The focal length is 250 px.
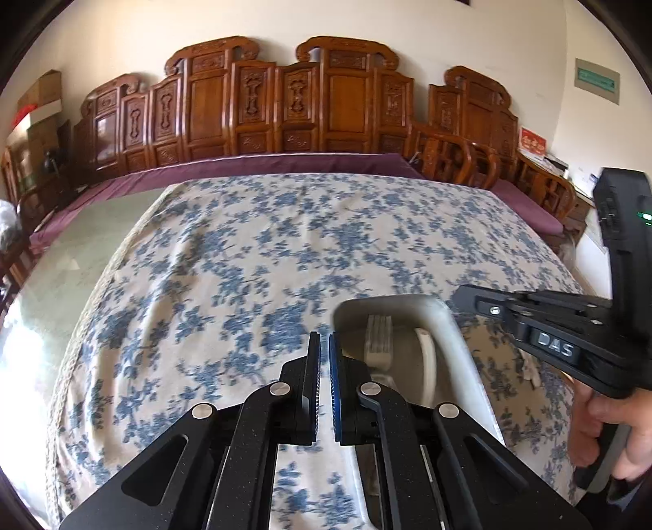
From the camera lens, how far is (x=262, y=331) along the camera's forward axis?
10.52 inches

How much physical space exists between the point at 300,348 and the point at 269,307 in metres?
0.067

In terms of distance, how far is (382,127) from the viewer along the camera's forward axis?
1.093m

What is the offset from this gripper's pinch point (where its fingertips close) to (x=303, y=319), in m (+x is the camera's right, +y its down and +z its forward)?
(-0.025, 0.013, 0.153)

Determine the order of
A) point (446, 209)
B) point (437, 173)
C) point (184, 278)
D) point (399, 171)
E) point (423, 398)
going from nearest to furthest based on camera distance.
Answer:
point (423, 398) → point (184, 278) → point (446, 209) → point (437, 173) → point (399, 171)

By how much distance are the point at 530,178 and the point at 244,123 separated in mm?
1665

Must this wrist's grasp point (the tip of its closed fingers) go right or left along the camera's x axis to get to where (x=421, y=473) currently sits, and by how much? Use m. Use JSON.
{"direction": "right", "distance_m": 0.023}

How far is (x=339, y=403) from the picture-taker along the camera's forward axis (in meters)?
0.076

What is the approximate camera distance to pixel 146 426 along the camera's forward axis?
0.167 metres

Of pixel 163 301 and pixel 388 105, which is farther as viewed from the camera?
pixel 388 105

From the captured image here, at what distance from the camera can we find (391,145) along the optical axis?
1.147 m

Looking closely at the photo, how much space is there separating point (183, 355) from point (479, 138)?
1663 millimetres

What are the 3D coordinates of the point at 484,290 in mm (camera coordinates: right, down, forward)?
(114, 9, 153)

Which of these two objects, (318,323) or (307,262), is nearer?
(318,323)

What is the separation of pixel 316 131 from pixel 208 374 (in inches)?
46.71

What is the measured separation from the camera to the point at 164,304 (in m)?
0.276

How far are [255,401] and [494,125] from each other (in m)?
1.752

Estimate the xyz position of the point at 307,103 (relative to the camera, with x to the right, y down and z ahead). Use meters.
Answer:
(-0.090, -0.847, 1.006)

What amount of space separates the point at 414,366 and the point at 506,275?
281 millimetres

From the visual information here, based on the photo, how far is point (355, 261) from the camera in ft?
1.175

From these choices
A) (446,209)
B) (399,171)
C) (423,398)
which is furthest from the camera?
(399,171)

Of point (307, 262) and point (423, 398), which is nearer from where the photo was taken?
point (423, 398)

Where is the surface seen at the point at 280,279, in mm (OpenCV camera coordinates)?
(-59, 2, 328)

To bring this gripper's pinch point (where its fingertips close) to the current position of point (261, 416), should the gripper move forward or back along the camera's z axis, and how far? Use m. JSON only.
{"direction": "back", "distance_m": 0.065}

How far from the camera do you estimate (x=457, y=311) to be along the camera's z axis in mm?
302

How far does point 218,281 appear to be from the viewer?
1.038 ft

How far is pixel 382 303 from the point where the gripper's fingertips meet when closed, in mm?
130
